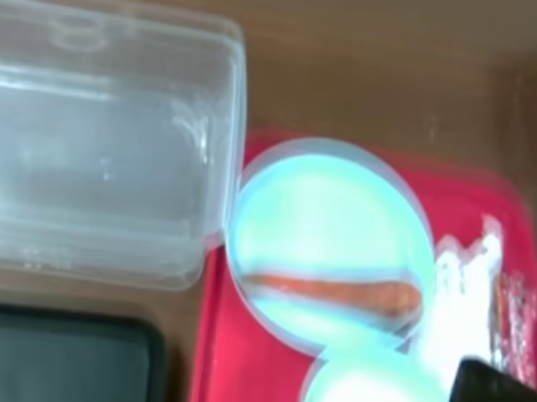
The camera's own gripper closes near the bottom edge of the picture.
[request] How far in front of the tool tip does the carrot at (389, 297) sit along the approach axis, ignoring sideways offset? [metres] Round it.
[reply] 0.26 metres
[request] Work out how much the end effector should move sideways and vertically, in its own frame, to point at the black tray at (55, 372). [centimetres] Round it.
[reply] Left: 11 centimetres and down: 21 centimetres
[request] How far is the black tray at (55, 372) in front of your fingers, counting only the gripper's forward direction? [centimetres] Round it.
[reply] 22 centimetres
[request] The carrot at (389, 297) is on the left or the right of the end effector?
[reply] Right
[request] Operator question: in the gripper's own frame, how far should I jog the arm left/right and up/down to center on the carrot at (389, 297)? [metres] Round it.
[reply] Right: 0.15 metres and down: 0.18 metres
